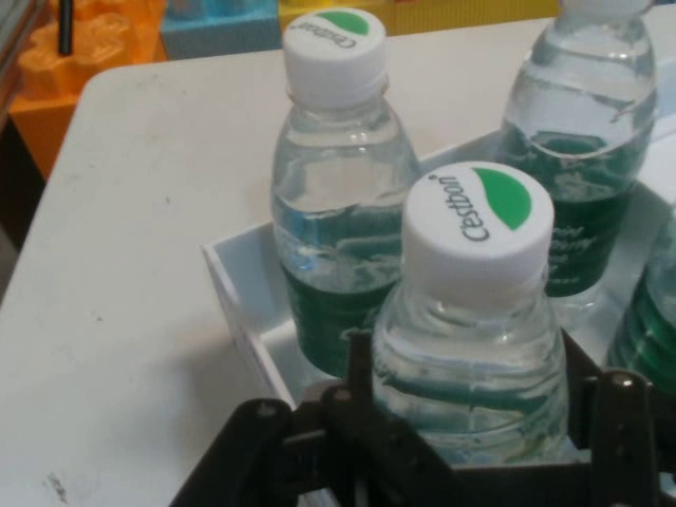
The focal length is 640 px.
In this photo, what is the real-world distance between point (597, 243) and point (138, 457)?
0.763 ft

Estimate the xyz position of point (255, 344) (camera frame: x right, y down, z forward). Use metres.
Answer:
(-0.033, 0.036, 0.251)

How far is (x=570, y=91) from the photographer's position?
0.798 feet

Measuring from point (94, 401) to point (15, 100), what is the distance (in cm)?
52.5

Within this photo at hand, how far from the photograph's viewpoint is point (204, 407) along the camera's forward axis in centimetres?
32.0

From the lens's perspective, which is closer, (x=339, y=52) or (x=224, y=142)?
(x=339, y=52)

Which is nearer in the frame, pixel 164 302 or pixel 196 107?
pixel 164 302

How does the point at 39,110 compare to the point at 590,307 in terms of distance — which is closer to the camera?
the point at 590,307

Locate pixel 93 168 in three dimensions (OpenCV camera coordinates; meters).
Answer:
(-0.177, -0.061, 0.464)

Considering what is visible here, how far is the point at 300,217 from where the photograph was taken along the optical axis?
0.735 feet

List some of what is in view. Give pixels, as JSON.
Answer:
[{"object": "box wall", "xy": [240, 301]}]

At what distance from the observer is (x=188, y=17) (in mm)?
822

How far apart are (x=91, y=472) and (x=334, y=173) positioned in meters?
0.193

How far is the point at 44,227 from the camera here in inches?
16.60

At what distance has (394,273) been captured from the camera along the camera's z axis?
242mm

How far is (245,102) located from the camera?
1.679ft

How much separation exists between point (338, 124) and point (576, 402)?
109 mm

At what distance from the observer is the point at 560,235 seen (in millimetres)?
280
